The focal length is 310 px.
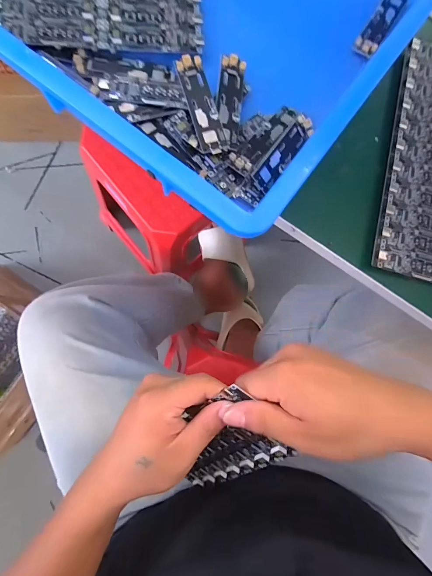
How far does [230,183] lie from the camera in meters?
0.29

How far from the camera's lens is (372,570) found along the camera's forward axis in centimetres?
24.4

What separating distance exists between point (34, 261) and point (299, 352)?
0.99 m

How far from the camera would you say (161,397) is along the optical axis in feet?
0.79

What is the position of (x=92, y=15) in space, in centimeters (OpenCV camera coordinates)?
(-11.3, -24.9, 28.0)

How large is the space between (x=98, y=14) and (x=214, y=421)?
375 mm

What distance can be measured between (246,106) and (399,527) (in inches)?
20.47

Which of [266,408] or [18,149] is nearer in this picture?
[266,408]

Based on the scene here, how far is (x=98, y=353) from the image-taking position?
0.46 m

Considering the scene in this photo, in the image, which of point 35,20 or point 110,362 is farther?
point 110,362

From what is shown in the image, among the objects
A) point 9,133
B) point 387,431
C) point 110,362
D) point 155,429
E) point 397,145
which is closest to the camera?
point 387,431

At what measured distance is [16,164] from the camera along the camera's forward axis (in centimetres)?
100.1

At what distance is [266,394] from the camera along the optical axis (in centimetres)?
23.9

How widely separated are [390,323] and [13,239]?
42.78 inches

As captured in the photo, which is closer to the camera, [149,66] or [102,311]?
[149,66]

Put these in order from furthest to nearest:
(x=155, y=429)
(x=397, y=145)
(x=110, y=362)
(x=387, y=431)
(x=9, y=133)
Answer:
(x=9, y=133) → (x=110, y=362) → (x=397, y=145) → (x=155, y=429) → (x=387, y=431)

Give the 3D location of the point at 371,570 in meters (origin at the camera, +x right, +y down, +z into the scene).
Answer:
(0.123, 0.225, 0.244)

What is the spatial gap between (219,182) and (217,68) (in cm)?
10.4

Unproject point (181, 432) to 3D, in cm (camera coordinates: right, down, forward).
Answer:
(-2.8, 11.7, 24.8)

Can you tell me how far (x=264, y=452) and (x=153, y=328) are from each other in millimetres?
340

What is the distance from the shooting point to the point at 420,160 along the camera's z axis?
1.028 feet

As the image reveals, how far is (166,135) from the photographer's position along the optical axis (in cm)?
28.2

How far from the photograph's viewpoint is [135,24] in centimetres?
28.5
